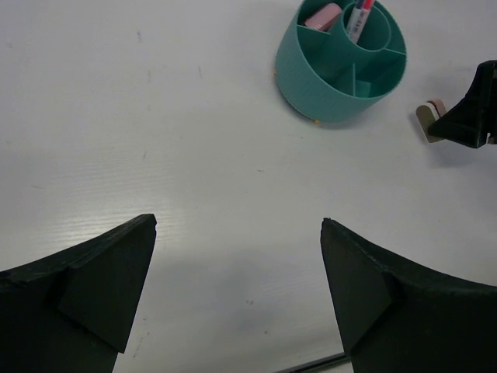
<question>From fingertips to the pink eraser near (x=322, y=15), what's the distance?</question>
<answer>338 millimetres</answer>
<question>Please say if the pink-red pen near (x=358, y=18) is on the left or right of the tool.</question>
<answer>right</answer>
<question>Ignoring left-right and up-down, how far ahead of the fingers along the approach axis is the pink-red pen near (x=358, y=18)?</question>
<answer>280 millimetres</answer>
